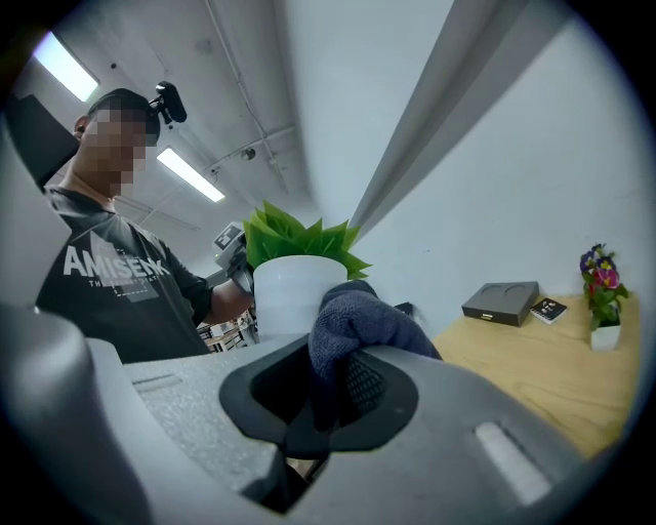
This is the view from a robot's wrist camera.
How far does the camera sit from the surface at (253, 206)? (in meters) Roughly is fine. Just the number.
3.2
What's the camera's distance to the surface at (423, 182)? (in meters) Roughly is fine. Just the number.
0.6
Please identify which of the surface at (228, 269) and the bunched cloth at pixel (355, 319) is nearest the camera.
bunched cloth at pixel (355, 319)
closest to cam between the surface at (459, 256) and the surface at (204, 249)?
surface at (459, 256)
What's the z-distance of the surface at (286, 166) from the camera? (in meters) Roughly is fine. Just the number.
2.4
